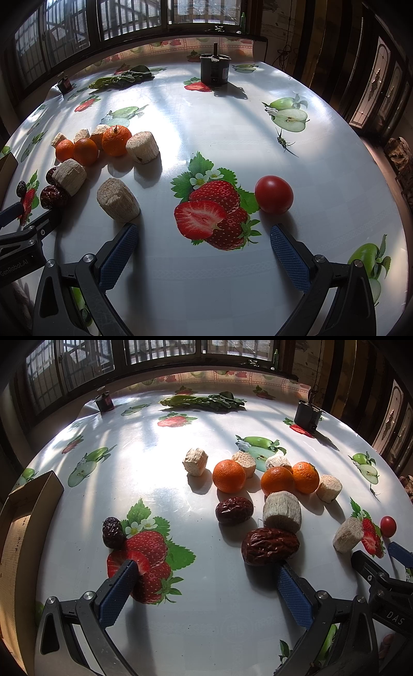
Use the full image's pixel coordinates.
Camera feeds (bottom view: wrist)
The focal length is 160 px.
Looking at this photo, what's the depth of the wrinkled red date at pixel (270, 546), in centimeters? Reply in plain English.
Looks like 9.5 centimeters.

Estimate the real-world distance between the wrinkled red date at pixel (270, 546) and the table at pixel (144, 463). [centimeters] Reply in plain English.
16.6 centimeters or so.

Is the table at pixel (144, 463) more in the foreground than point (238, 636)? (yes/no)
No.

